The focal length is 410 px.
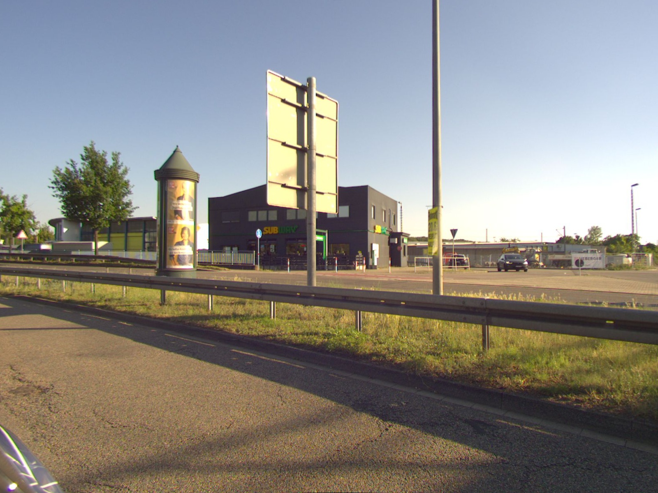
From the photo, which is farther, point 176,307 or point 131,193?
point 131,193

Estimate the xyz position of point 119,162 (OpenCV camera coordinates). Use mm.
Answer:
(-17831, -6944, 35456)

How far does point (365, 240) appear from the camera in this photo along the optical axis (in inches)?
1441

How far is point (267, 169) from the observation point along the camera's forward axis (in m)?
9.27

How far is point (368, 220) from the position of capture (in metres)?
36.7

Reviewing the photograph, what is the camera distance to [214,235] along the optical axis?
43723 mm

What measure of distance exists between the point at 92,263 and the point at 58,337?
3206cm

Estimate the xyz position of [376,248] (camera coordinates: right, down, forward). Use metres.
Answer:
(4.41, 0.22, 38.23)

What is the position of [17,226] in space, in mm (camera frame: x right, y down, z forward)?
(-29365, -1873, 39674)

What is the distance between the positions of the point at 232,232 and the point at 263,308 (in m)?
34.5

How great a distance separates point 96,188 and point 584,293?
35828mm

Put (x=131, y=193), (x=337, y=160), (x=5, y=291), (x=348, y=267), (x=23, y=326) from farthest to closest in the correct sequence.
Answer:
(x=131, y=193)
(x=348, y=267)
(x=5, y=291)
(x=337, y=160)
(x=23, y=326)

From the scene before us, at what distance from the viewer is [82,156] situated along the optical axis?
34923 millimetres

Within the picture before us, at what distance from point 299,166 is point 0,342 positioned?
6.67 m

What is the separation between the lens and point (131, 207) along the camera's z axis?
36169 millimetres

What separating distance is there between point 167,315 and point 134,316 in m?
0.88

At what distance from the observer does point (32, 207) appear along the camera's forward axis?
4162cm

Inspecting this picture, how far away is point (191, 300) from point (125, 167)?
30211 millimetres

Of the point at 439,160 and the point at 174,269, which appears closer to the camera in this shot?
the point at 439,160

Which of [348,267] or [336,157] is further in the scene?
[348,267]

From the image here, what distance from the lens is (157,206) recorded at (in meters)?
16.4

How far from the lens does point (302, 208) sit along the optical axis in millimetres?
10116

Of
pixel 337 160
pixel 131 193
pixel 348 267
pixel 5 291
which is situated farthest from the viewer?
pixel 131 193
